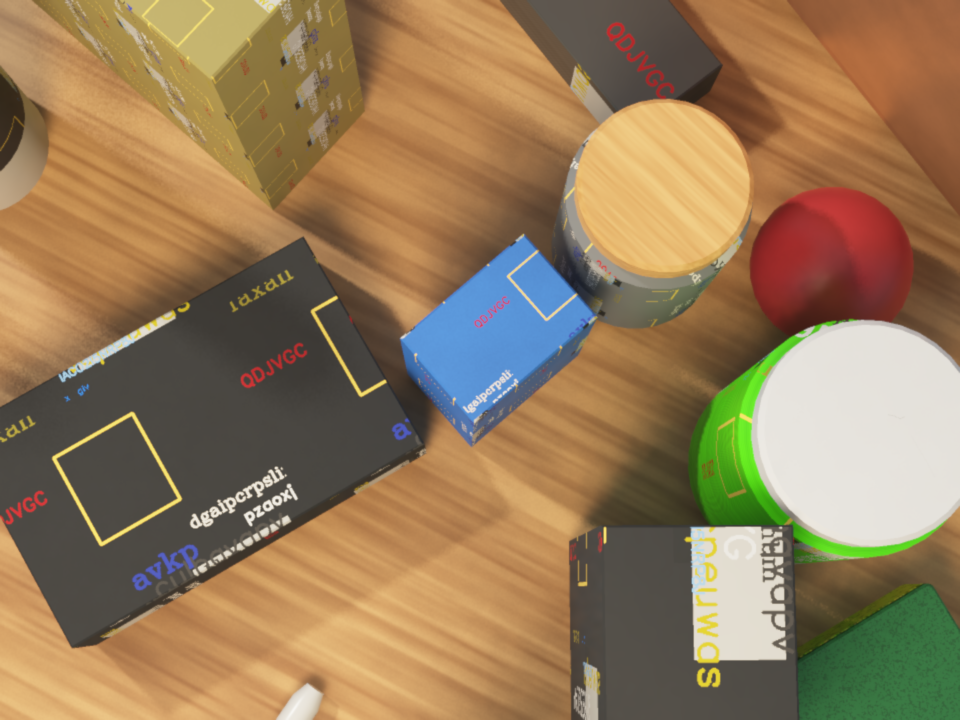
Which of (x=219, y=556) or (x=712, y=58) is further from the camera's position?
(x=712, y=58)

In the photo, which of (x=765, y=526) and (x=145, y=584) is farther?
(x=145, y=584)

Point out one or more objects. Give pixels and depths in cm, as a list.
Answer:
- box [497,340]: 59.5 cm

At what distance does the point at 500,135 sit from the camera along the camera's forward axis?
708 millimetres

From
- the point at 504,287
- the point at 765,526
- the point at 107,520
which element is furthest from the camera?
the point at 107,520

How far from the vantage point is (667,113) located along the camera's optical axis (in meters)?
0.59

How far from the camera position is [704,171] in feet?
1.93

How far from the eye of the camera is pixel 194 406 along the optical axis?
0.64 metres

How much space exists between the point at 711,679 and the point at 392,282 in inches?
9.82

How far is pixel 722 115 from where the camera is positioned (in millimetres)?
710

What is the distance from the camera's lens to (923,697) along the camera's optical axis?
2.098 feet

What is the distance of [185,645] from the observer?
67.3 cm

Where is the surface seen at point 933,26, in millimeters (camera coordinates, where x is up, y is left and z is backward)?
(116, -158, -559)

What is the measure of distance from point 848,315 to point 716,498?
0.09 meters

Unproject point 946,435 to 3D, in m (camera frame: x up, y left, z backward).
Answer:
(-0.026, -0.158, -0.542)

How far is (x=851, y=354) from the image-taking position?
1.789ft

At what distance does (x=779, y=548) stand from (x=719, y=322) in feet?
0.61

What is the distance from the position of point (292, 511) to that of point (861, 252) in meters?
0.25
